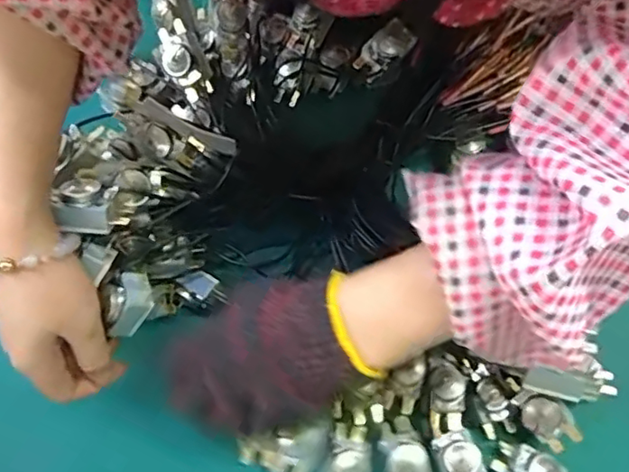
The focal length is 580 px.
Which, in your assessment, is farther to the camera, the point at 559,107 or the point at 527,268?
the point at 559,107

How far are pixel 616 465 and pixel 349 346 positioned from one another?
0.890ft

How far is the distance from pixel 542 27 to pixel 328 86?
0.620ft

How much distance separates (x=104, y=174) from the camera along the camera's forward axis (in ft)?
1.24

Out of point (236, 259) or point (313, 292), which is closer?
point (313, 292)

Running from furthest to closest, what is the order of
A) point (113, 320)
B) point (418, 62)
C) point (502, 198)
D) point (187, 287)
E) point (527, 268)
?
point (418, 62) → point (187, 287) → point (113, 320) → point (502, 198) → point (527, 268)

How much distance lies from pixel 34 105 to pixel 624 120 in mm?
280

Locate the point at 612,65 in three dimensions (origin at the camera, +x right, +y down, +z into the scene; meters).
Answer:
(0.113, -0.065, 0.228)

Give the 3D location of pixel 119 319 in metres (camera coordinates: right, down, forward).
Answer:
(-0.123, 0.053, 0.363)

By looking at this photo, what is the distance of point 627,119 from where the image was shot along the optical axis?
240mm

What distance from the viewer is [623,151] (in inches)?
9.66

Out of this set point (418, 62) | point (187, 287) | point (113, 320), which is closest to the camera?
point (113, 320)

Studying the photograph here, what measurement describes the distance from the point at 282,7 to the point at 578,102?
1.100 ft

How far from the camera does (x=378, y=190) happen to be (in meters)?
0.46

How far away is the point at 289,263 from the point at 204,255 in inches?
2.51

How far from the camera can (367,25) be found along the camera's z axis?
20.42 inches

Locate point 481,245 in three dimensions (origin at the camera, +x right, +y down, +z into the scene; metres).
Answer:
(0.074, 0.005, 0.260)

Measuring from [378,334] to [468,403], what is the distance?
16.7 centimetres

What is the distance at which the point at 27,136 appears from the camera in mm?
304

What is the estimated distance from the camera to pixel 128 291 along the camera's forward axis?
1.184 ft

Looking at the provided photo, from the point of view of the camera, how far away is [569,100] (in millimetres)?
255

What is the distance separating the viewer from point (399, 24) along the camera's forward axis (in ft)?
1.58
